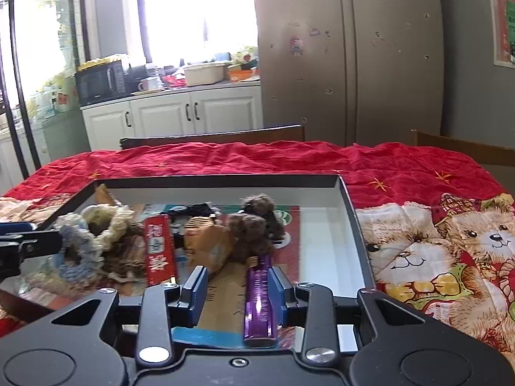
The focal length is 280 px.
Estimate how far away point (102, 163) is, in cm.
50.3
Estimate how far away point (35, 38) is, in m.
1.410
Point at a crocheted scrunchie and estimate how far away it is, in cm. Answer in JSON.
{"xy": [88, 241], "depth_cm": 20.7}
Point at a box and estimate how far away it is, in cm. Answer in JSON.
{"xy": [349, 222], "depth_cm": 23.8}
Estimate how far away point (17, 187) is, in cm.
47.7
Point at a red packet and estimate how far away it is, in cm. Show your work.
Position in the image: (160, 253)
Opposite edges: (146, 251), (174, 248)
Size in pixels = √((174 - 146)² + (251 - 248)²) = 28 px
Physical size ≈ 2.3 cm
Depth = focal length · physical size / size in pixels = 280 · 2.3 / 28 = 23.0 cm
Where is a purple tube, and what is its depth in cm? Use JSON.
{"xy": [260, 303], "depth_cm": 18.0}
